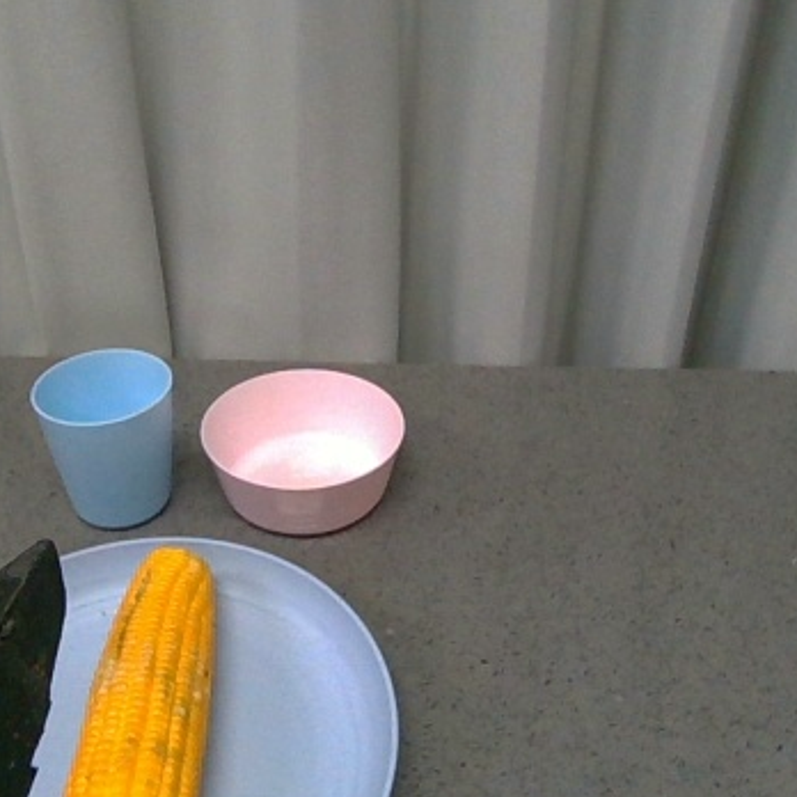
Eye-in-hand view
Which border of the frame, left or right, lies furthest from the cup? Right.
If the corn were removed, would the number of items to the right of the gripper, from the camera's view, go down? No.
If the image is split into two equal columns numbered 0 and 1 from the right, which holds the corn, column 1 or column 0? Column 1.
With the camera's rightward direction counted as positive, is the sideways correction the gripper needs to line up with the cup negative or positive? Negative.
